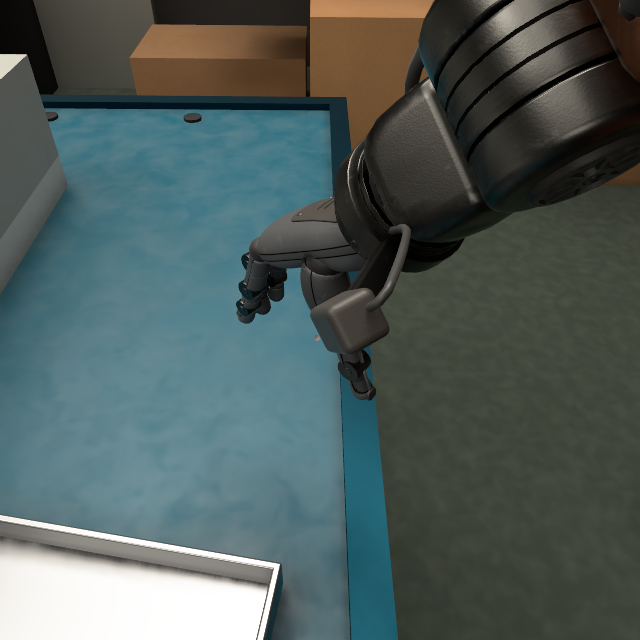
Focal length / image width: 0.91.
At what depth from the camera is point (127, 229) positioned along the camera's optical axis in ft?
2.429

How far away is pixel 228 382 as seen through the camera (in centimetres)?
55.3

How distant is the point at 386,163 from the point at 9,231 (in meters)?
0.572

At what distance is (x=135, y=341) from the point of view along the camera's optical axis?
1.944ft

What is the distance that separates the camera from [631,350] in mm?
1805

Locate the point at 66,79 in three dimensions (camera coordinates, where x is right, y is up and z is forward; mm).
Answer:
(-1414, 1342, 3270)

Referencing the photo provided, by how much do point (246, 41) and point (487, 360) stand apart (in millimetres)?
2022

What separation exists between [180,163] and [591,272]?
1698 mm

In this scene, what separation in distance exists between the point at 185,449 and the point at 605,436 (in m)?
1.395

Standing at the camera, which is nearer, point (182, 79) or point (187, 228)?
point (187, 228)

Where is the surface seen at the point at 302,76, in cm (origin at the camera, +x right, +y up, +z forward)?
(-8.1, 113.2, 272.4)

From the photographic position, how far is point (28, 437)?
505 millimetres

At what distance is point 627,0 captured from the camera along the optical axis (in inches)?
5.57

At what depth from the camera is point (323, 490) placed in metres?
0.470

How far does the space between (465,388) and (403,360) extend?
19.9 cm

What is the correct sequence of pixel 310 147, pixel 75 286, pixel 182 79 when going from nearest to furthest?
pixel 75 286
pixel 310 147
pixel 182 79

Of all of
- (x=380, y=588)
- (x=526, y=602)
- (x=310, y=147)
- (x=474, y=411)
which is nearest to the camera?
(x=380, y=588)

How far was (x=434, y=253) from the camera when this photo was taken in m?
0.256

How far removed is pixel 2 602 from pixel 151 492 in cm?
12.0

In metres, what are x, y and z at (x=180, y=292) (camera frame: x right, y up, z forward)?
(-0.155, 0.030, 0.650)

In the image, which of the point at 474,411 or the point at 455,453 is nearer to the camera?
the point at 455,453

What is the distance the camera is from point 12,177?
66.9 cm

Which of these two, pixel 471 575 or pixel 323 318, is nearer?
pixel 323 318
